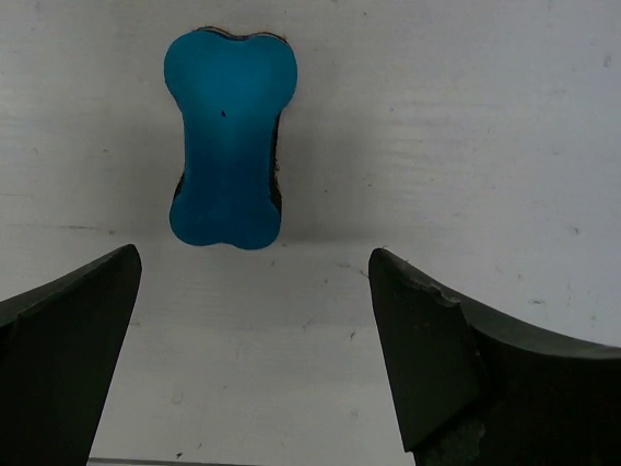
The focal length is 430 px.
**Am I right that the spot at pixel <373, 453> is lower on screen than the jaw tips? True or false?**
True.

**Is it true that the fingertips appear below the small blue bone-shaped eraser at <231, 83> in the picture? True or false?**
True.

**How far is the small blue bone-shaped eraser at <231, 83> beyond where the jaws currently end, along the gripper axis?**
2.6 cm.

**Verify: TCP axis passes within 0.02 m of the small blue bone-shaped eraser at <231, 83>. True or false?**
false

